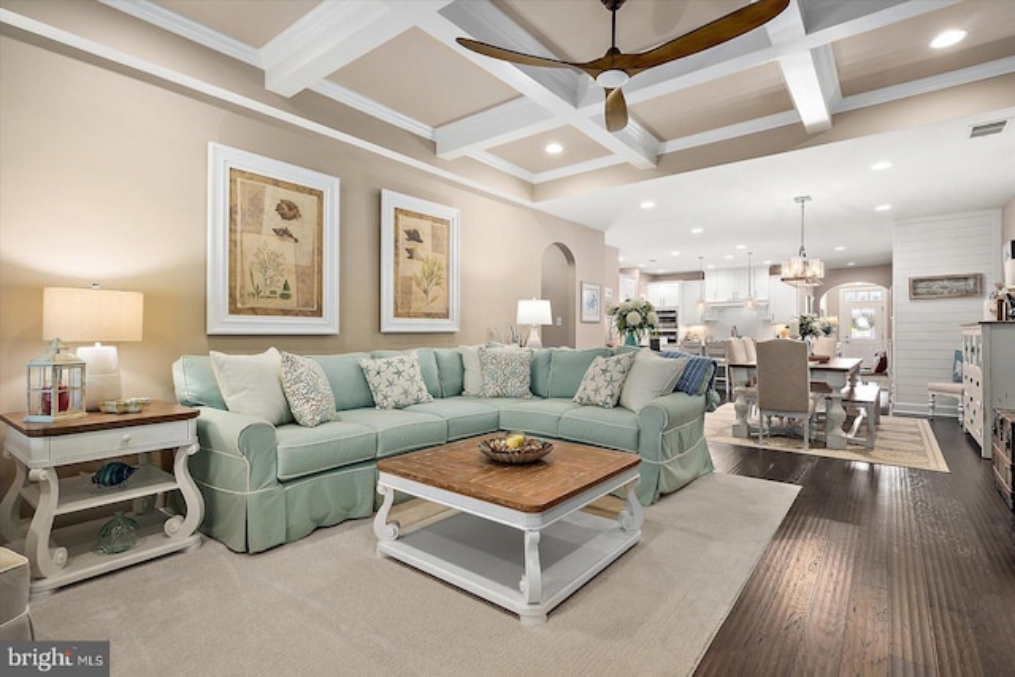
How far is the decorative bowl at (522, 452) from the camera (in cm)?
248.6
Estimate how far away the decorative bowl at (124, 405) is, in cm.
255.9
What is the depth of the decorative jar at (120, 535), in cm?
245.3
